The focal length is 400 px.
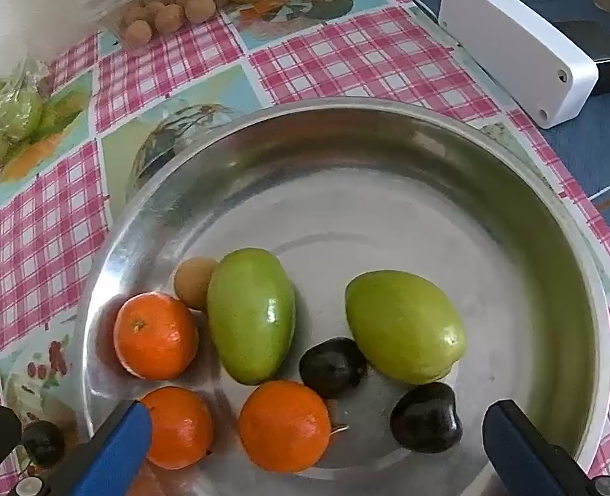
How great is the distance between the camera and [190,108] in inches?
9.61

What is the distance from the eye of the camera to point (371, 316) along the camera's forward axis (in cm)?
14.3

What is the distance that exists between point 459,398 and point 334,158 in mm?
129

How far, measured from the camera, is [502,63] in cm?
20.0

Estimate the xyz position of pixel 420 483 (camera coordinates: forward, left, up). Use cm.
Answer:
(13.8, -4.8, -9.7)

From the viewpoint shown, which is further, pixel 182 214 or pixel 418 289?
pixel 182 214

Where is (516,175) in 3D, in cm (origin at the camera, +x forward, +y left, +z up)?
(15.2, -9.1, 3.3)

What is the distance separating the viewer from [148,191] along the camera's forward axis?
18.2 centimetres

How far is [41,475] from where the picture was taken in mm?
168

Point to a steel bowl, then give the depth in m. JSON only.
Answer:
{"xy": [381, 209], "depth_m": 0.189}

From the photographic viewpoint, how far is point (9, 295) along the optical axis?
221mm

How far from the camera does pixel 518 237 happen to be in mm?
158

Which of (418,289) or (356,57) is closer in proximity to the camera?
(418,289)

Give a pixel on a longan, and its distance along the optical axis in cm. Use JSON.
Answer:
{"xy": [193, 281], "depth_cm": 17.2}

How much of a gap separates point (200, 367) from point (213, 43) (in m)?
0.235

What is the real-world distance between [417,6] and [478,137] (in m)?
0.162

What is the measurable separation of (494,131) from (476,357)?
0.128 meters

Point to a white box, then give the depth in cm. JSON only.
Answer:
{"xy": [516, 43], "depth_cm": 18.1}

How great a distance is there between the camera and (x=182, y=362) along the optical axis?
0.160 meters

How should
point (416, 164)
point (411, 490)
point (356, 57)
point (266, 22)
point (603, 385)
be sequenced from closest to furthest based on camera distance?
point (603, 385)
point (411, 490)
point (416, 164)
point (356, 57)
point (266, 22)
